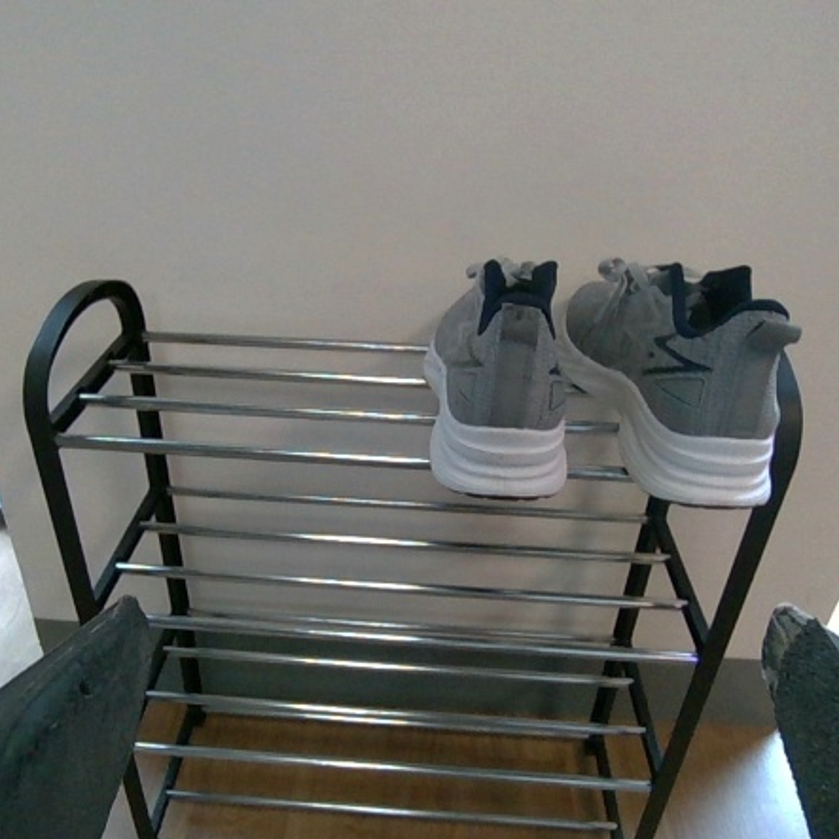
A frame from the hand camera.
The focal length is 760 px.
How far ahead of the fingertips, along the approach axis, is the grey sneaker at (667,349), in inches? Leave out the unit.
12.3

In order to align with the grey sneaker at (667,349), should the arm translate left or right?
right

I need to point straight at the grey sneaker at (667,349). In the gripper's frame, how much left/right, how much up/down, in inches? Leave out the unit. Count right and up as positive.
5.8, -3.3

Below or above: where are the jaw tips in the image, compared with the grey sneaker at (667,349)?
below

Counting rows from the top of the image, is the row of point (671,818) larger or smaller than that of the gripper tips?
larger

